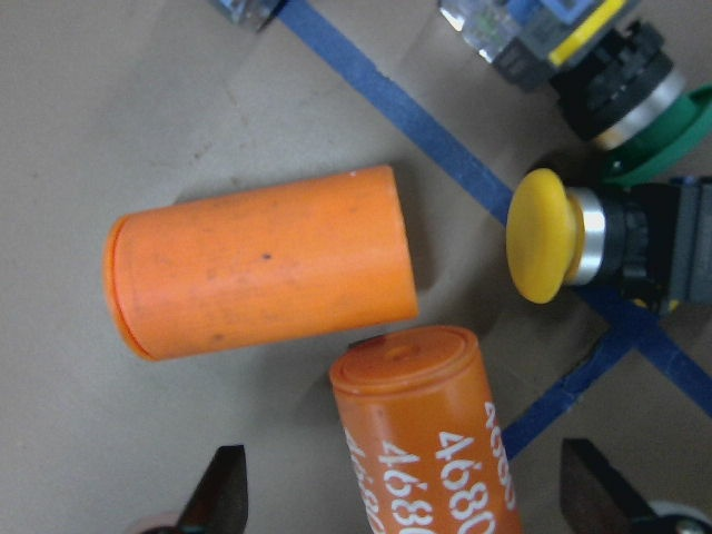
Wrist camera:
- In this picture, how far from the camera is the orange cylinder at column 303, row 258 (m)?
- 0.131m
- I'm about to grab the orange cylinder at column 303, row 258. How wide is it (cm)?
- 4.2cm
